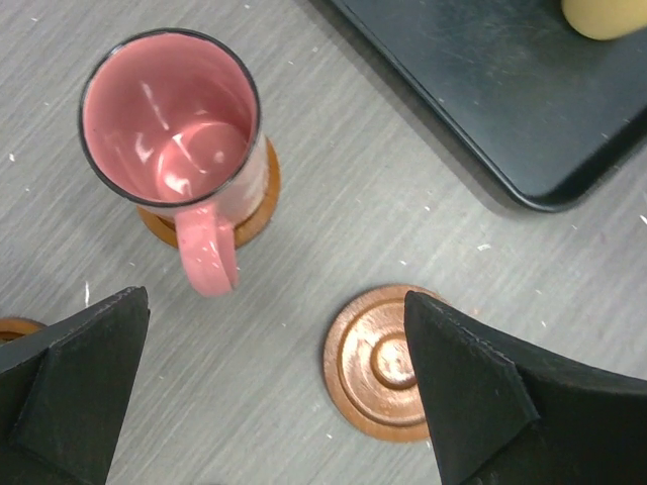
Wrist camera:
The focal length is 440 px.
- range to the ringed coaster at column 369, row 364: 31.4 centimetres
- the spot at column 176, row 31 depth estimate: 19.8 centimetres
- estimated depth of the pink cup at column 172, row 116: 27.8 centimetres
